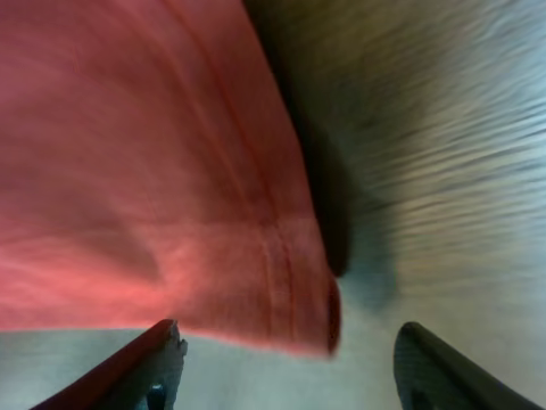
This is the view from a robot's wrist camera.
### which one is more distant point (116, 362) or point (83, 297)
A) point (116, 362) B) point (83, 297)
B

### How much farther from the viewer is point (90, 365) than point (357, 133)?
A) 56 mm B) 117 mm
B

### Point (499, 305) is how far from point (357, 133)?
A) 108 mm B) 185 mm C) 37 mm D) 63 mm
D

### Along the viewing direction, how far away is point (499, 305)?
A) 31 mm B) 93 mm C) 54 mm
B

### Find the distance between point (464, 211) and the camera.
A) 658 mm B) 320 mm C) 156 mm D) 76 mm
D

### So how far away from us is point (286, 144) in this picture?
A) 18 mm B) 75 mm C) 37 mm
B

